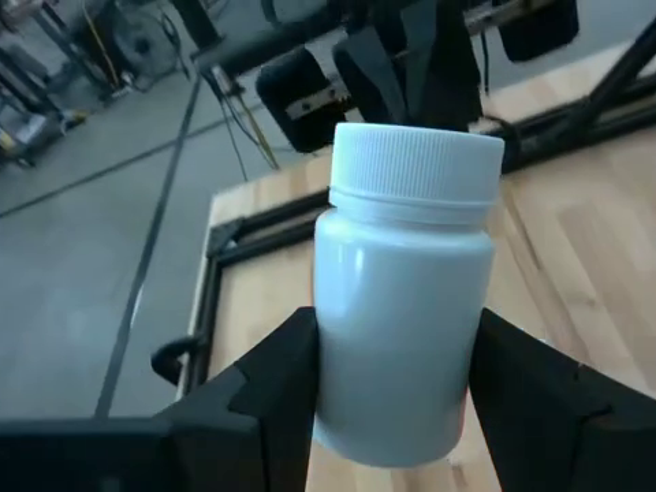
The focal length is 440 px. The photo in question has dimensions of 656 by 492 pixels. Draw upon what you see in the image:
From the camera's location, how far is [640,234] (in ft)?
1.421

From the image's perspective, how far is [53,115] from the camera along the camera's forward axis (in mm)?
4050

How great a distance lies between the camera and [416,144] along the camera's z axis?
0.253 feet

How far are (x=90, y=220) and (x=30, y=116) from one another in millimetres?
1972

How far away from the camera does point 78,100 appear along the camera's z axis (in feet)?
13.436

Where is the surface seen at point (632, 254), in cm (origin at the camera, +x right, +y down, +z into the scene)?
(30.5, 0.9, 42.4)

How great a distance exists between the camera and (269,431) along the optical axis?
0.209ft

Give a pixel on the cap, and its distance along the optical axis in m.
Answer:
(416, 161), 0.078 m

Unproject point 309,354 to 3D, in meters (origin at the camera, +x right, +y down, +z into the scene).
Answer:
(-0.004, 0.022, 0.088)

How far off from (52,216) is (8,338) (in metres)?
1.034

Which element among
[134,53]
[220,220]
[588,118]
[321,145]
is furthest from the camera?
[134,53]

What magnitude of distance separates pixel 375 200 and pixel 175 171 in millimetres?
2964

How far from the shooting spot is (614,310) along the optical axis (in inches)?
15.69

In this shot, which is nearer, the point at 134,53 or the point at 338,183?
the point at 338,183

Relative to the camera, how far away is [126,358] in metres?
1.957

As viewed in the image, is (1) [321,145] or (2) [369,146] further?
(1) [321,145]

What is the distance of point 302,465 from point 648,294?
43.3 centimetres

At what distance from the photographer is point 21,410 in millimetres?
2018
